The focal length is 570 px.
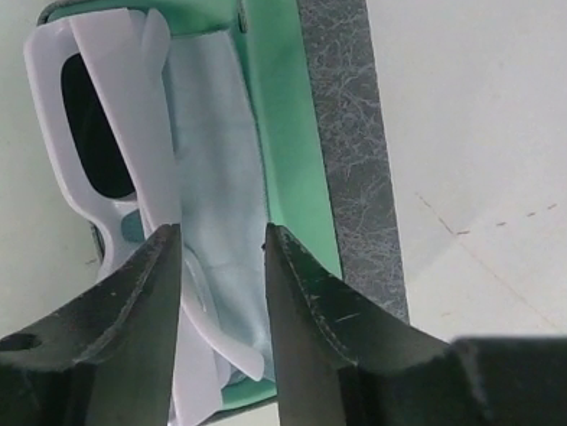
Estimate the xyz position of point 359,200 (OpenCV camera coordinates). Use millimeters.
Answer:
(18, -3, 137)

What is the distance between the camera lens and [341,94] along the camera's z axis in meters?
0.13

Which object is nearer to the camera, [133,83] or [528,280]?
[133,83]

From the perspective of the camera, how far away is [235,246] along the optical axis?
21.3 cm

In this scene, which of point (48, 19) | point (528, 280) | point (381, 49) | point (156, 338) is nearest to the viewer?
point (156, 338)

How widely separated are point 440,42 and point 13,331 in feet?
0.65

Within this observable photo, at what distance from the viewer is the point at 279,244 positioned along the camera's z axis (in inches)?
4.94

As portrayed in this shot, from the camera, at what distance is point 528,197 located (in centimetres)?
25.7

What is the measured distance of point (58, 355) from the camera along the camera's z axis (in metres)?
0.07

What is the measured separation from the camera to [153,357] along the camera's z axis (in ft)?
0.31

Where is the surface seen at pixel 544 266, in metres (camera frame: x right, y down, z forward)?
(0.118, 0.024, 0.270)

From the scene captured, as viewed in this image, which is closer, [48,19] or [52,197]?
[48,19]

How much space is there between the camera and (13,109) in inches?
7.12

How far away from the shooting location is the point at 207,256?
0.695 feet

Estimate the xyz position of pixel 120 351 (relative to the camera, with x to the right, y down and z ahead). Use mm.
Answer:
(-21, 17, 70)

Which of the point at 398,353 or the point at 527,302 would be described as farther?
the point at 527,302

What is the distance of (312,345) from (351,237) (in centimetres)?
6.6

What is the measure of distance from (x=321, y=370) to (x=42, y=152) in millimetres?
158

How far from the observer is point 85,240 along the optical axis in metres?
0.20

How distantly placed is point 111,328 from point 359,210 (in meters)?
0.07

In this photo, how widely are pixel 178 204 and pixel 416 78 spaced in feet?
0.36

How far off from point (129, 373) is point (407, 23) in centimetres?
18.7

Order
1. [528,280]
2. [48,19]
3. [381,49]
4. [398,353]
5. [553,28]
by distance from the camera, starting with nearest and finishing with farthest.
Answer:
[398,353] → [48,19] → [381,49] → [553,28] → [528,280]
